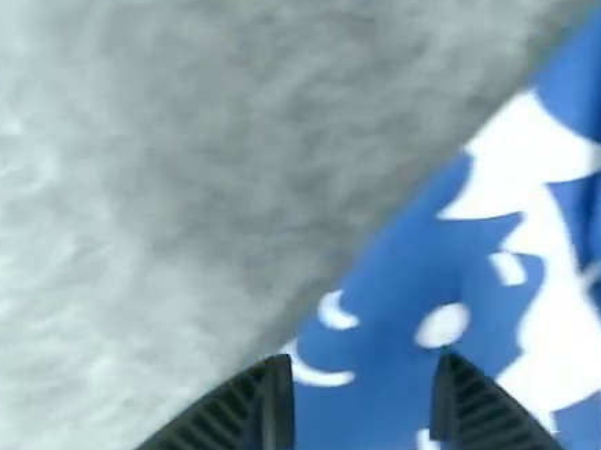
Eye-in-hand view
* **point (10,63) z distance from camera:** 14 centimeters
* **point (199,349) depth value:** 15 centimeters
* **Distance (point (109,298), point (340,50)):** 8 centimeters
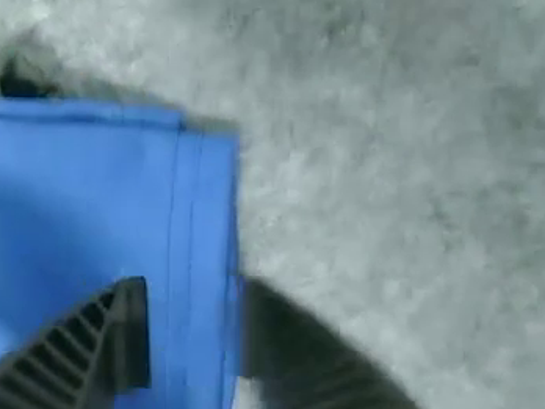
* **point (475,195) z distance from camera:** 20 centimeters
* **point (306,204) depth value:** 21 centimeters
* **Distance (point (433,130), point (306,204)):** 4 centimeters
